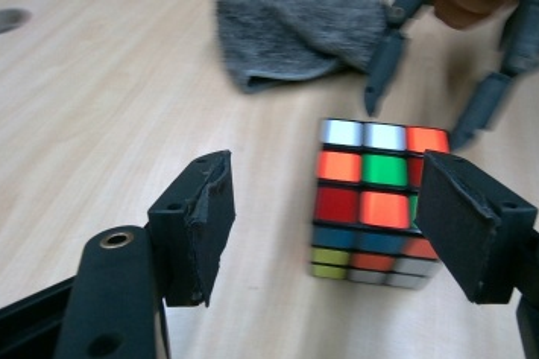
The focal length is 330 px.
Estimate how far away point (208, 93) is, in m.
0.249
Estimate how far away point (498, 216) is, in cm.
6.7
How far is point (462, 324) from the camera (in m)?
0.152
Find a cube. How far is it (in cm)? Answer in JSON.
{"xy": [374, 200], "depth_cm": 13.2}
